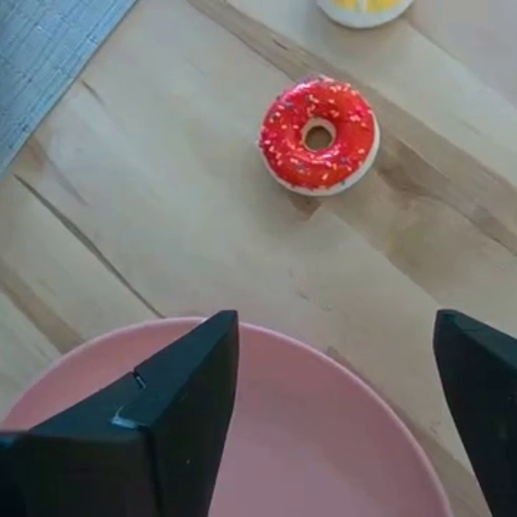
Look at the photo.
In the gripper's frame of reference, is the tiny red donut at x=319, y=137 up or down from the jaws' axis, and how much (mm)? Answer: It's 34mm up.
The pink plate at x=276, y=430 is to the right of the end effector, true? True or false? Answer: false
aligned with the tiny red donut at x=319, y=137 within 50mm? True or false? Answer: true
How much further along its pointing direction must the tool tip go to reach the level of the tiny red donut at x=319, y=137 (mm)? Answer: Roughly 109mm.
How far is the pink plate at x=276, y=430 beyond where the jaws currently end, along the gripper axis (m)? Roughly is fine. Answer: About 0.07m along the axis.
